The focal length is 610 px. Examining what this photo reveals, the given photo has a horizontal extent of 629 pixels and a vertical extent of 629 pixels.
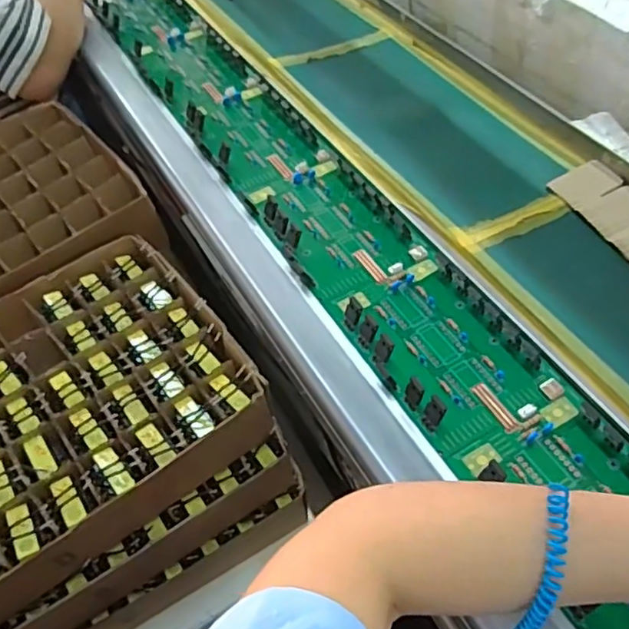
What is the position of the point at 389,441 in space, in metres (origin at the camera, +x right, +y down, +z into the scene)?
(0.056, 0.094, 0.437)

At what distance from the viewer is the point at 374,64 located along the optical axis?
31.16 inches

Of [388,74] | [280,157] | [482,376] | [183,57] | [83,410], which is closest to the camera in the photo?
[482,376]

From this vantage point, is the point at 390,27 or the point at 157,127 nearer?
the point at 157,127

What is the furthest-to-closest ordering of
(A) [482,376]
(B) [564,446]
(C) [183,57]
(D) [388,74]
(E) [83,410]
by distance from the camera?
(C) [183,57] > (D) [388,74] > (E) [83,410] > (A) [482,376] > (B) [564,446]

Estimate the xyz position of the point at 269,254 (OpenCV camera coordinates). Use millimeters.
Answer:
(-40, -54, 569)

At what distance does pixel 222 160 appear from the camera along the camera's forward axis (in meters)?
0.678

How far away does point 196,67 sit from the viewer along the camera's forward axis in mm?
831

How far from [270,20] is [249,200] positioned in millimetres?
417

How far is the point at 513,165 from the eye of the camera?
63.5 centimetres

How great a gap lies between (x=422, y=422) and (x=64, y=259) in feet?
1.320

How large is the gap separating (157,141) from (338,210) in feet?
0.767

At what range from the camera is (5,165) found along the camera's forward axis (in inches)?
29.20

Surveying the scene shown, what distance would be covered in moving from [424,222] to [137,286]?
0.286 metres

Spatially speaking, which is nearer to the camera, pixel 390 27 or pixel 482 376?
pixel 482 376

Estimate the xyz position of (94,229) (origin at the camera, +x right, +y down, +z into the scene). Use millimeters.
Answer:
(-224, -86, 650)

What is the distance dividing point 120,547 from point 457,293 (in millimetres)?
365

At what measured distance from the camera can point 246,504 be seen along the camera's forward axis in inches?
23.19

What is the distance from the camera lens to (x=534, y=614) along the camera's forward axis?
0.896 feet

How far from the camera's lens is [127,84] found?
2.603 feet

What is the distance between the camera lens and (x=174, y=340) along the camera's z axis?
0.566 m

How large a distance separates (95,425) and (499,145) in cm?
49.4

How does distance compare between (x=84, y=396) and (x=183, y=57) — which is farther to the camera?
(x=183, y=57)
